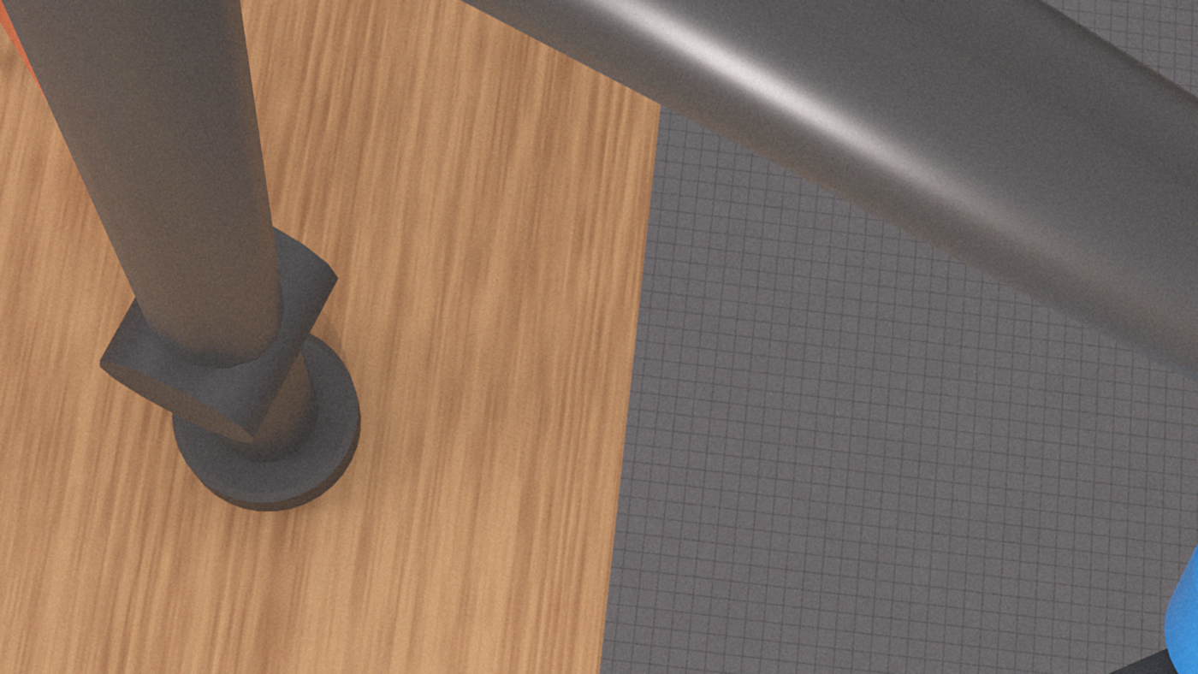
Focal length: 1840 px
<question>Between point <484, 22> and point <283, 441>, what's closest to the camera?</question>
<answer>point <283, 441></answer>
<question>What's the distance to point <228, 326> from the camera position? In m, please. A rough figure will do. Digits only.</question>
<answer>0.68</answer>
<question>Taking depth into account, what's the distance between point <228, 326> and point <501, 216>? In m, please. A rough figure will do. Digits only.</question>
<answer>0.34</answer>
